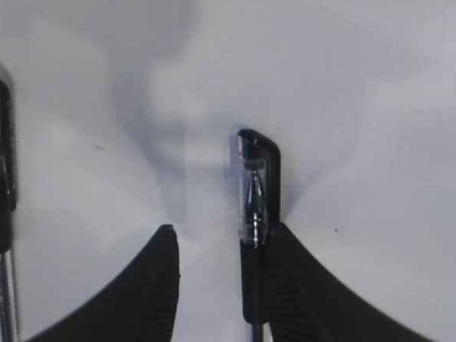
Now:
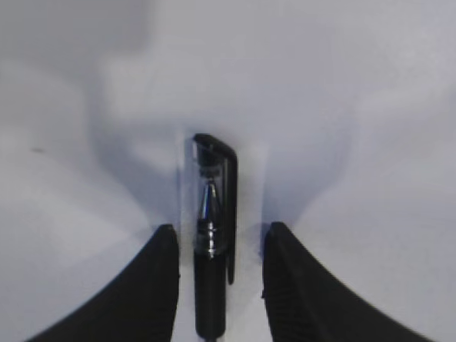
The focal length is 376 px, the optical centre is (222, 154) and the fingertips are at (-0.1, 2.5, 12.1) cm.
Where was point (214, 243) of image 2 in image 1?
[258, 232]
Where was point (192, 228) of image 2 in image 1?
[238, 219]
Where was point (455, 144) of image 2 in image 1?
out of view
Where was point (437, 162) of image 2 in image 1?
out of view
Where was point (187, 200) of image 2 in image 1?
[233, 192]
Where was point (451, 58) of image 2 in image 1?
out of view
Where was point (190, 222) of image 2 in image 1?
[236, 213]
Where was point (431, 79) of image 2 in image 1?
out of view
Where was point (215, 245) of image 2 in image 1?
[258, 234]
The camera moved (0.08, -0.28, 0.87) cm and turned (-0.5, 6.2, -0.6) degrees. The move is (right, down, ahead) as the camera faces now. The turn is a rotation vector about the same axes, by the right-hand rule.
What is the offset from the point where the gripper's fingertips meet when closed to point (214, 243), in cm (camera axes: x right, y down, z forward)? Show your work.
Match in image 1: (258, 232)
Lens distortion: small
Corrected for the turn = (258, 232) rotated by (0.5, -6.2, 0.6) degrees = (216, 228)
Parallax in y = 228 − 243 = -15 px
Pixels from centre = 228 − 154 = 74 px
Depth = (focal length × move down − pixels from centre × move ahead) ÷ parallax = (376 × (-0.28) − 74 × 0.87) ÷ (-15) = (-105.28 − 64.38) ÷ (-15) = -169.66 ÷ (-15) = 11.3 cm
Right of the camera = (x − centre x) × depth ÷ focal length = (214 − 222) × 11.3 ÷ 376 = -0.2 cm
Down from the camera = (y − centre y) × depth ÷ focal length = (243 − 154) × 11.3 ÷ 376 = 2.7 cm
Offset = (right, down, depth) − fingertips = (-0.2, 2.7, 11.3) − (-0.1, 2.5, 12.1) = (-0.1, 0.2, -0.8) cm
Between the fingers? yes
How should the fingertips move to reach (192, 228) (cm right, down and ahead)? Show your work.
Match in image 1: (238, 219)
Lens distortion: small
Corrected for the turn = (238, 219) rotated by (0.5, -6.2, 0.6) degrees = (197, 216)
Parallax in y = 216 − 228 = -12 px
Pixels from centre = 216 − 154 = 62 px
Depth = (focal length × move down − pixels from centre × move ahead) ÷ parallax = (376 × (-0.28) − 62 × 0.87) ÷ (-12) = (-105.28 − 53.94) ÷ (-12) = -159.22 ÷ (-12) = 13.3 cm
Right of the camera = (x − centre x) × depth ÷ focal length = (192 − 222) × 13.3 ÷ 376 = -1.1 cm
Down from the camera = (y − centre y) × depth ÷ focal length = (228 − 154) × 13.3 ÷ 376 = 2.6 cm
Offset = (right, down, depth) − fingertips = (-1.1, 2.6, 13.3) − (-0.1, 2.5, 12.1) = (-1.0, 0.1, 1.2) cm
Between the fingers? maybe
